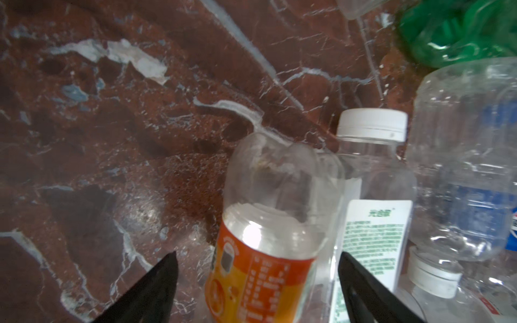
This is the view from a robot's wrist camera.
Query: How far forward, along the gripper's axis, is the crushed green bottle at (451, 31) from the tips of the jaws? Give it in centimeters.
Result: 7.8 cm
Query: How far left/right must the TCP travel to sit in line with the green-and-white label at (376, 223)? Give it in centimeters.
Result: right 7.7 cm
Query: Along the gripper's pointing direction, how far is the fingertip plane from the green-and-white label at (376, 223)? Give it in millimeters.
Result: 25 mm
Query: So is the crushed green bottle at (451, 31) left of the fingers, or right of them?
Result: right
